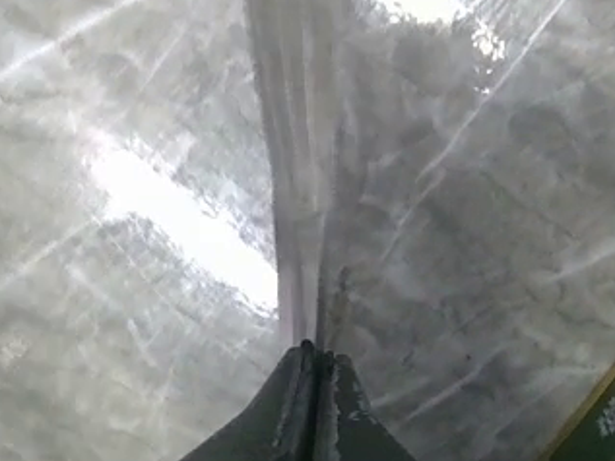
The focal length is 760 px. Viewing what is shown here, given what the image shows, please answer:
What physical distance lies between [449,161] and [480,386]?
5.0cm

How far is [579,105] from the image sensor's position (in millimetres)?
151

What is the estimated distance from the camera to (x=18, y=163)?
6.59 inches

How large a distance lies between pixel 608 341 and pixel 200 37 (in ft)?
0.350

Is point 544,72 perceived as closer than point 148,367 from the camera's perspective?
Yes

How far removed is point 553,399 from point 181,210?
9.1 centimetres

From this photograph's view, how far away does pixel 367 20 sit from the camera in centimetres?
15.3

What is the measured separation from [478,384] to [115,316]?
82 mm

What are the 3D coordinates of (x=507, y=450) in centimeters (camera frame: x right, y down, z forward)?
(4.5, 5.0, 16.7)

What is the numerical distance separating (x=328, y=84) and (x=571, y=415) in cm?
8.9

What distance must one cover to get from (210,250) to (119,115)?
0.034m

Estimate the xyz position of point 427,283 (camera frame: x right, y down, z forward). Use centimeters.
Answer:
(2.6, 1.2, 16.2)

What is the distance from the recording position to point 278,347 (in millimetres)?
168

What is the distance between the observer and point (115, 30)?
15.9cm

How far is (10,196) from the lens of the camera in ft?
0.554

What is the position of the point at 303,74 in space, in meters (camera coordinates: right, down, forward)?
(-0.001, -0.031, 0.156)

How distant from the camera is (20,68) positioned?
16.3 centimetres

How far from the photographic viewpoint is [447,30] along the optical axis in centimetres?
15.1

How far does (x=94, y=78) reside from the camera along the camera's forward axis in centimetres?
16.2
